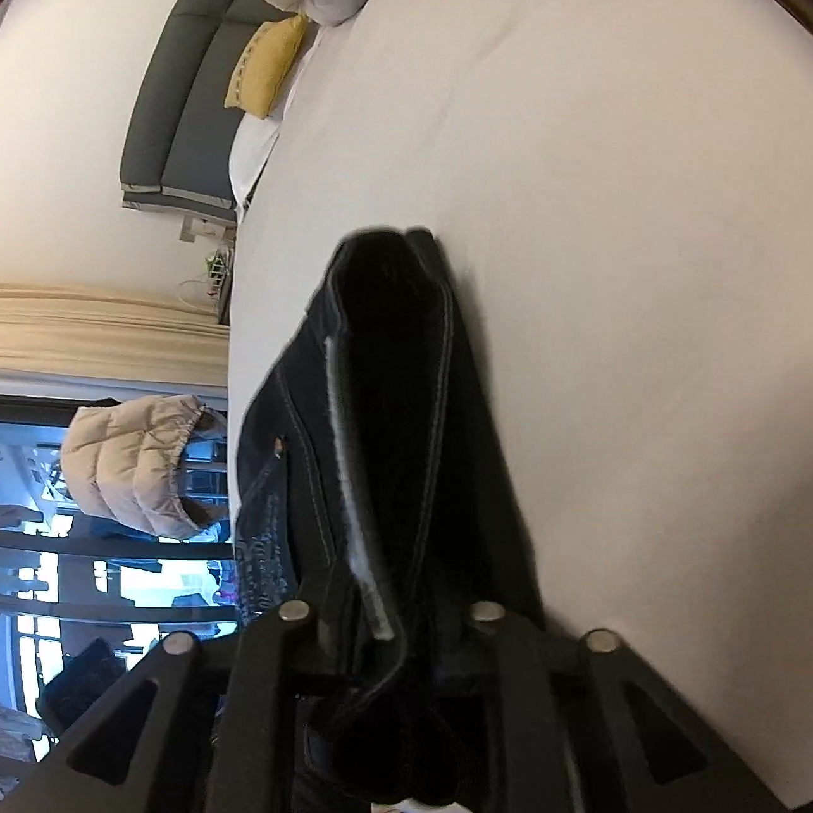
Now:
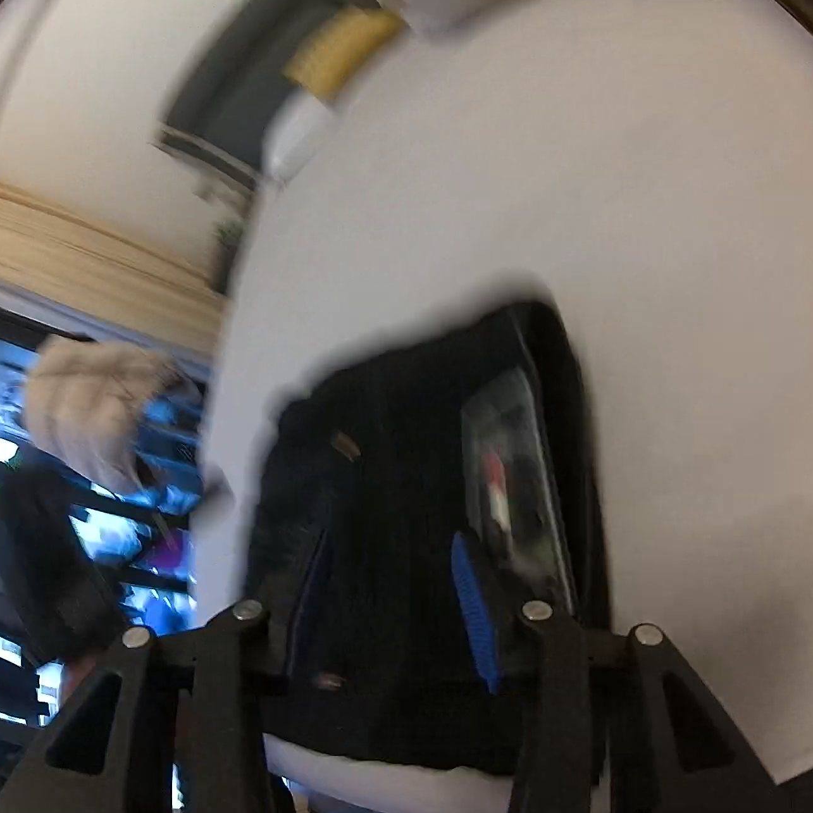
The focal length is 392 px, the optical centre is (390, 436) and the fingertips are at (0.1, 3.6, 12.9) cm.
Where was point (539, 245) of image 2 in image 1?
[423, 179]
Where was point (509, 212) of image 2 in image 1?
[397, 159]
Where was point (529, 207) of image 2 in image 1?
[412, 146]
